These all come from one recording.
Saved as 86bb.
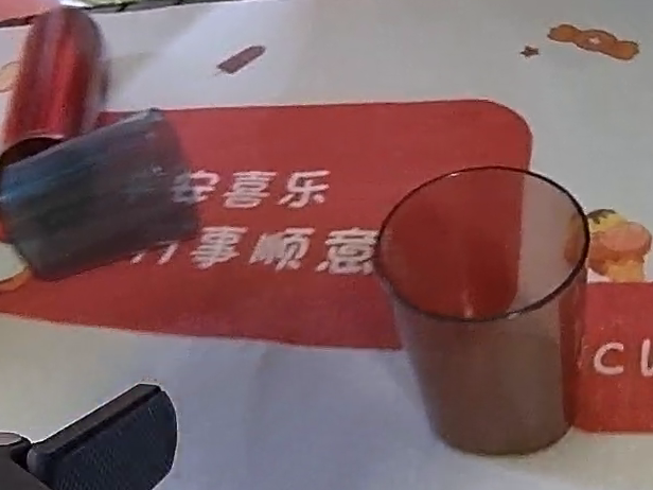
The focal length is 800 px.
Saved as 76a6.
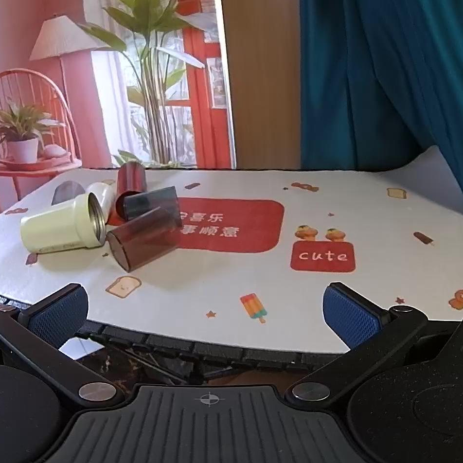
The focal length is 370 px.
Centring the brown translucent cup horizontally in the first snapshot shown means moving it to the left.
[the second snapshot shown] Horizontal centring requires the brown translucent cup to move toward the right.
